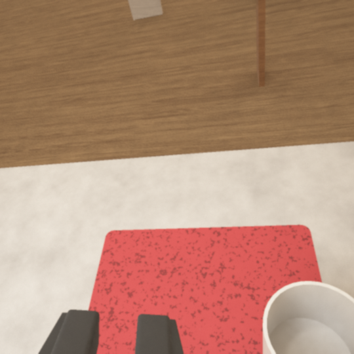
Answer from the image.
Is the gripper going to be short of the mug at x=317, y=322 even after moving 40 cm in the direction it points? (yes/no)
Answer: No.
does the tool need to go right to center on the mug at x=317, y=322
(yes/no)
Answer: Yes.
